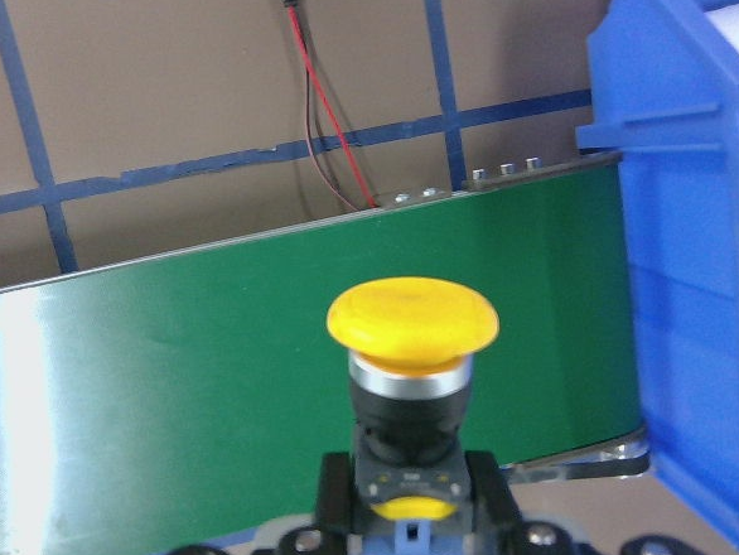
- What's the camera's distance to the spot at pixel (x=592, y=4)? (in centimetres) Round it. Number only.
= 35
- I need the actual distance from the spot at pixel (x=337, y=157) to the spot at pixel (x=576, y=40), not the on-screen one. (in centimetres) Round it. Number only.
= 16
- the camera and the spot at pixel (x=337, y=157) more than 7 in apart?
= Yes
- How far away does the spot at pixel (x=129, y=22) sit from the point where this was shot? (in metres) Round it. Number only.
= 0.32
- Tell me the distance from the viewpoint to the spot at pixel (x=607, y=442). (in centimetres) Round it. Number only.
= 33
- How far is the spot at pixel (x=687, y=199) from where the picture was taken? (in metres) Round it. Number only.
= 0.27
